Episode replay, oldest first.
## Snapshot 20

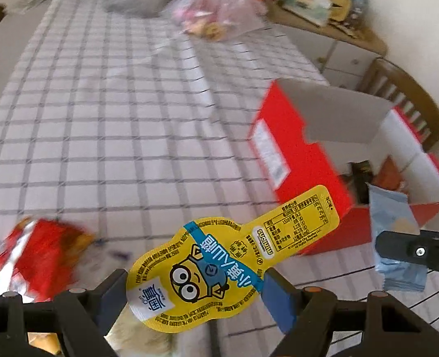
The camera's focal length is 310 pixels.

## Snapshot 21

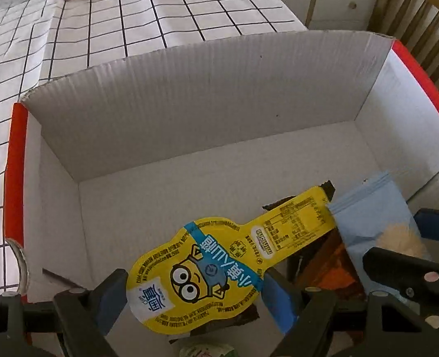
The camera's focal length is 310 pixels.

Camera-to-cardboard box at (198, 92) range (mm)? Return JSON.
{"estimate_mm": 203}
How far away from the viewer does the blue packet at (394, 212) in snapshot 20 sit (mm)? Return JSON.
{"estimate_mm": 210}
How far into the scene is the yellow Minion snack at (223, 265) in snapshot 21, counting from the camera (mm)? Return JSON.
{"estimate_mm": 145}
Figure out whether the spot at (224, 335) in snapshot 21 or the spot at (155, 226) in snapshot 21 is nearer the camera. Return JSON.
{"estimate": "spot at (224, 335) in snapshot 21"}
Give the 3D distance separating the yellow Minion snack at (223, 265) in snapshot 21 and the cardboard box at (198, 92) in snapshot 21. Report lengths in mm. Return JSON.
{"estimate_mm": 117}
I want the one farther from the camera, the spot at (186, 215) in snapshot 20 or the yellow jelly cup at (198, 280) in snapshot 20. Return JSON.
{"estimate": "spot at (186, 215) in snapshot 20"}
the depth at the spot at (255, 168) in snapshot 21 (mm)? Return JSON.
{"estimate_mm": 256}
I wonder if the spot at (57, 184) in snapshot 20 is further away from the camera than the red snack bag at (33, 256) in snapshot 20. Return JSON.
{"estimate": true}
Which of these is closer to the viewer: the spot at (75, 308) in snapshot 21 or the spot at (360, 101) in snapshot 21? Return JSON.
{"estimate": "spot at (75, 308) in snapshot 21"}
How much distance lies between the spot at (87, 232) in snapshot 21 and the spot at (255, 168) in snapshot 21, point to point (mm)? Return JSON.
{"estimate_mm": 147}
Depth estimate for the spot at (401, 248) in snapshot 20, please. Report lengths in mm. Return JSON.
{"estimate_mm": 174}
